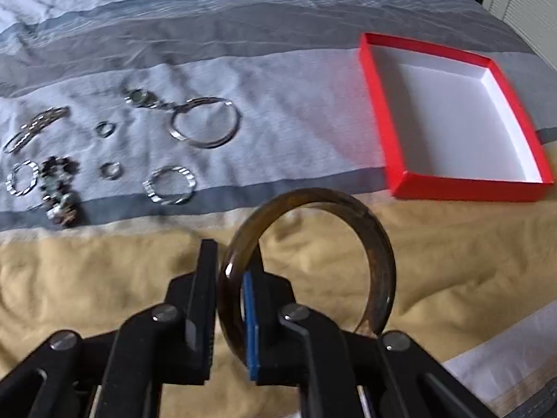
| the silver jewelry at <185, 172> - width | 4.3 centimetres |
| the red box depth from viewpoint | 30.4 centimetres |
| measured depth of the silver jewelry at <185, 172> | 28.8 centimetres |
